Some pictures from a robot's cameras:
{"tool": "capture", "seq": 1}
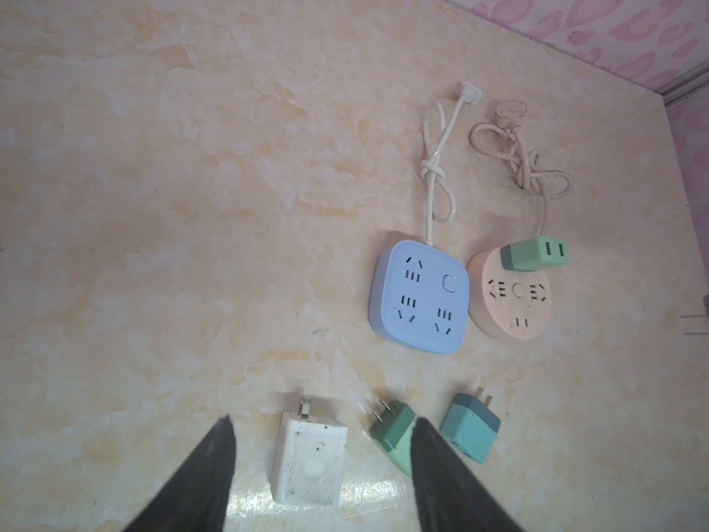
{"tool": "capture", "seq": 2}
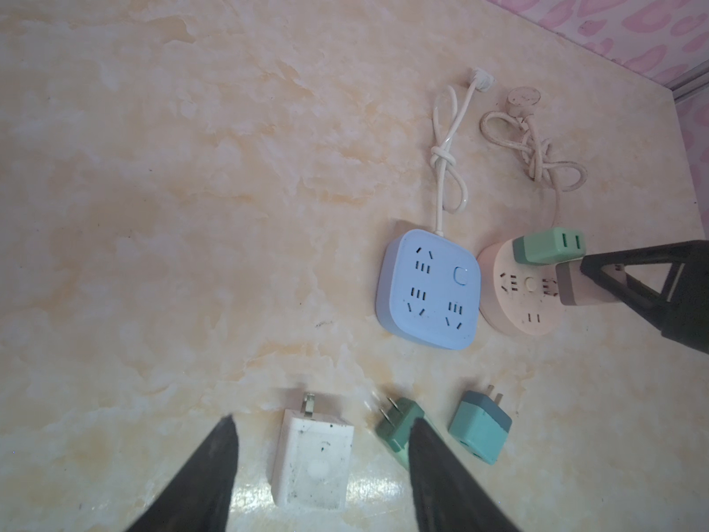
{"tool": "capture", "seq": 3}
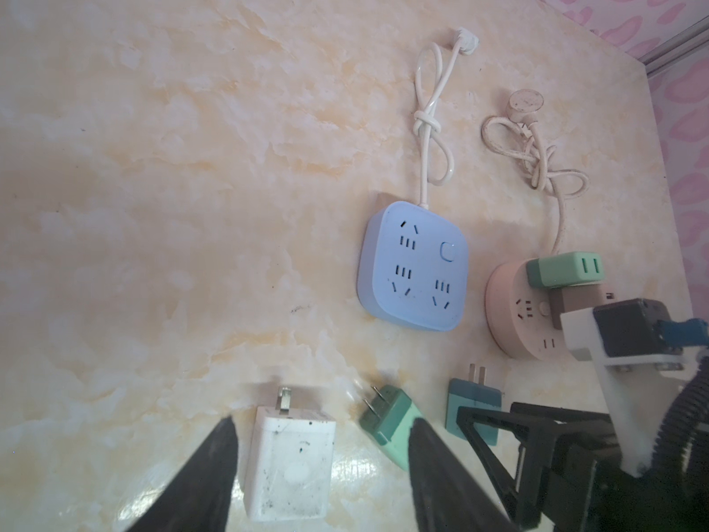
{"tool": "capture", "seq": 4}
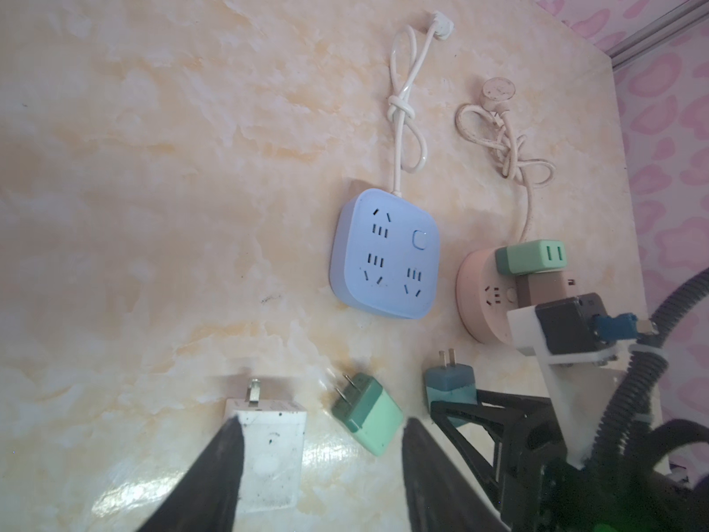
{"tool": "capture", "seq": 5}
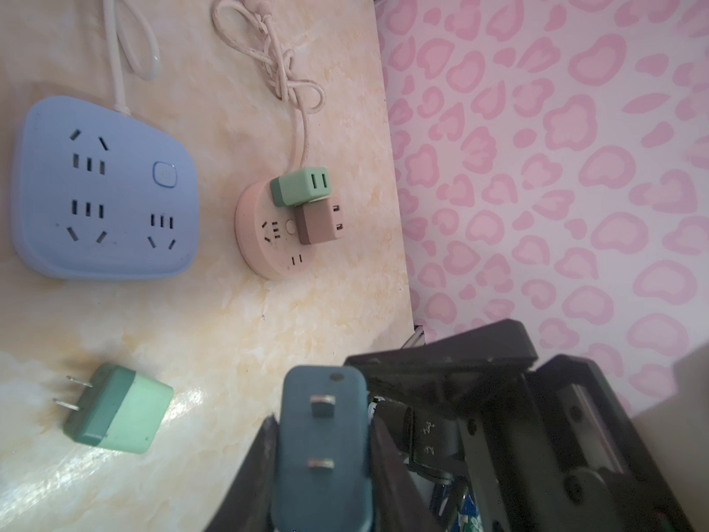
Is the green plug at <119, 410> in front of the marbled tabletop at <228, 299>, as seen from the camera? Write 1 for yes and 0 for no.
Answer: 1
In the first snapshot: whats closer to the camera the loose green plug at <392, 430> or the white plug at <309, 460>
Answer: The white plug.
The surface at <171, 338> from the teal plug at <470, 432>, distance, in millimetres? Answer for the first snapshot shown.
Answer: 290mm.
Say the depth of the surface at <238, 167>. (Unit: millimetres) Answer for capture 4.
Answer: 232mm.
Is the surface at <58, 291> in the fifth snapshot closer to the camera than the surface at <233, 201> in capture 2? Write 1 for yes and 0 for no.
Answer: 1
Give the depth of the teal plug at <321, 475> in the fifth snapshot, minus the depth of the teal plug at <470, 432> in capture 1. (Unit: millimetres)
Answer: -224mm.
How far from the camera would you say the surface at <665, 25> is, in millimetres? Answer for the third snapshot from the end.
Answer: 605mm.
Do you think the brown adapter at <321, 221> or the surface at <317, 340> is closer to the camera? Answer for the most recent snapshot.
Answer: The brown adapter at <321, 221>.
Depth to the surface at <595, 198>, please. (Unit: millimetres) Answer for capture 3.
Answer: 478mm.
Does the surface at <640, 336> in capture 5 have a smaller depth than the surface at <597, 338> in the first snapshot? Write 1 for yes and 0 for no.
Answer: 0
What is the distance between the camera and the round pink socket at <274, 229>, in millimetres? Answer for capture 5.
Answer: 288mm.
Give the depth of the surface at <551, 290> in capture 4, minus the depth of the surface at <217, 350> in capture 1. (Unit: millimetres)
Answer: 68mm.
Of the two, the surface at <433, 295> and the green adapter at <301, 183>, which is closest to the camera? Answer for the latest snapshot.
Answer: The green adapter at <301, 183>.
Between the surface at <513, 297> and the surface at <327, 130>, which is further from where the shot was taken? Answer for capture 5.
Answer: The surface at <513, 297>.
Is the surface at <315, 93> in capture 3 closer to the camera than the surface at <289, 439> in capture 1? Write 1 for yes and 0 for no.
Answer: 0
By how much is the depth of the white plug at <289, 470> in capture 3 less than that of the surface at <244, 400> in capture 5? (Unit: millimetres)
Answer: 87mm.
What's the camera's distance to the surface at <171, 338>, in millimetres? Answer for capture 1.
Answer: 236mm.
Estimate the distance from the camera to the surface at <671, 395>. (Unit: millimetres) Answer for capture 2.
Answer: 453mm.
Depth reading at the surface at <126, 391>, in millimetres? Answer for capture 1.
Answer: 217mm.
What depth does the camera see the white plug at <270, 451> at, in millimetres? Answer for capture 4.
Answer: 188mm.
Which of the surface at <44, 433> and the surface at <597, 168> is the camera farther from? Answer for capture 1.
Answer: The surface at <597, 168>.
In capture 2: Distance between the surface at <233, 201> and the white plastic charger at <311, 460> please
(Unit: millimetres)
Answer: 209mm.
